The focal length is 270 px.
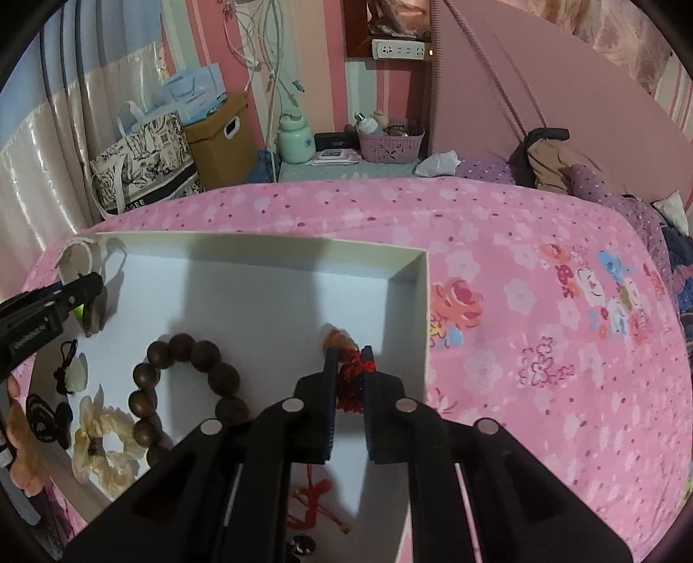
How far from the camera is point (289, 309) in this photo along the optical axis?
0.541ft

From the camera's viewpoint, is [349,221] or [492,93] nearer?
[349,221]

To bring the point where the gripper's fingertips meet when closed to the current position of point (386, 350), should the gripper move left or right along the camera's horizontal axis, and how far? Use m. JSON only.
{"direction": "right", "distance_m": 0.021}

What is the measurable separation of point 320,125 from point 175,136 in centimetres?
47.8

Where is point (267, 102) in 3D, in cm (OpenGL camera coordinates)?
(-25.1, 56.9, -66.8)

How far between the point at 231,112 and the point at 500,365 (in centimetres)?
79.1

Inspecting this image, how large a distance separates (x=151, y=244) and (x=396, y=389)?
0.218m

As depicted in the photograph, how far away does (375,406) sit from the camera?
7.6cm

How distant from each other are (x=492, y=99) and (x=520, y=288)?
67.9 cm

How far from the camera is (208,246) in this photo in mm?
173

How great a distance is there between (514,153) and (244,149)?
0.833 meters

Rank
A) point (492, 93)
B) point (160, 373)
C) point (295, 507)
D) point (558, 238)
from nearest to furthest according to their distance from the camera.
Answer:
point (295, 507)
point (160, 373)
point (558, 238)
point (492, 93)

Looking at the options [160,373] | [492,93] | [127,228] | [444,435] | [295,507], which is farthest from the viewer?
[492,93]

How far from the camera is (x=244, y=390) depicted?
0.138m

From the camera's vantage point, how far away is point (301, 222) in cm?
19.5

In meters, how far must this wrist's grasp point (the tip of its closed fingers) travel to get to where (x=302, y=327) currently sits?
0.042

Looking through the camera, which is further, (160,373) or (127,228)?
(127,228)

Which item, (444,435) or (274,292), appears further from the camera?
(274,292)

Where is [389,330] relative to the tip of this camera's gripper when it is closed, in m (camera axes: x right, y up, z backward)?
(0.024, 0.009, -0.025)

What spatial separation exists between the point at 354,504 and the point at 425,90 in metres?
0.899

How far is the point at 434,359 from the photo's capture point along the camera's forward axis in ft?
0.470

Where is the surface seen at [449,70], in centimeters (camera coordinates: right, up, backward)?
(25.9, 53.9, -47.4)

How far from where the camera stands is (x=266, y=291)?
17.2 cm

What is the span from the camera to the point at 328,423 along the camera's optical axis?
0.224 feet

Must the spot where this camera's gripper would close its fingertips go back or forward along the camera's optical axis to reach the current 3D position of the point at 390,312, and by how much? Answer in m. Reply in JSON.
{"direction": "forward", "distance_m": 0.031}

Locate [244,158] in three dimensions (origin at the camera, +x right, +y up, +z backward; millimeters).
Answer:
(-317, 388, -720)

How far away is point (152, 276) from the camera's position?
0.604 feet
